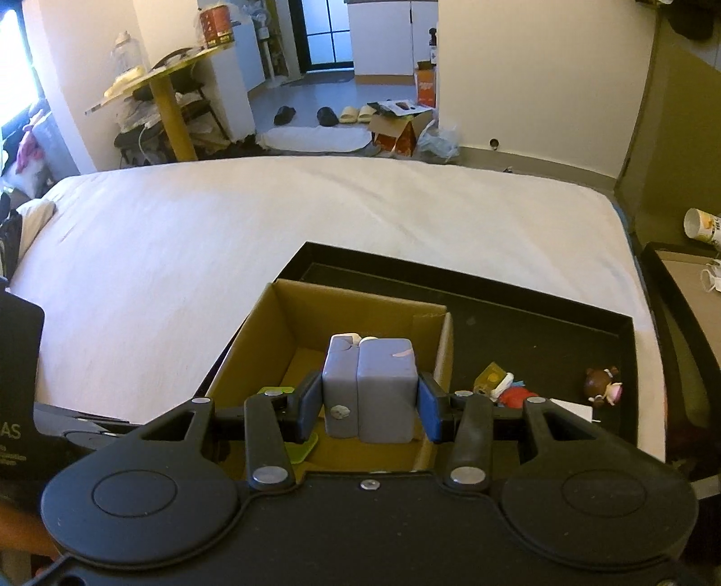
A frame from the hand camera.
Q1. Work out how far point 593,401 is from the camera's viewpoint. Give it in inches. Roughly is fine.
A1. Close to 10 in.

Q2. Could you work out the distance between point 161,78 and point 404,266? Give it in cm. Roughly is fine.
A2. Best guess: 99 cm.

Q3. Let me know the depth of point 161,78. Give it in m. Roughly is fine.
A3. Point 161,78 sits about 0.72 m away.

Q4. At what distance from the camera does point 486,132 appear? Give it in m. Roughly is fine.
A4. Somewhere near 1.25 m.

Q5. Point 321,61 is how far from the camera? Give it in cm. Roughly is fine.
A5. Looks like 252 cm.

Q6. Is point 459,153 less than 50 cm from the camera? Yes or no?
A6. no

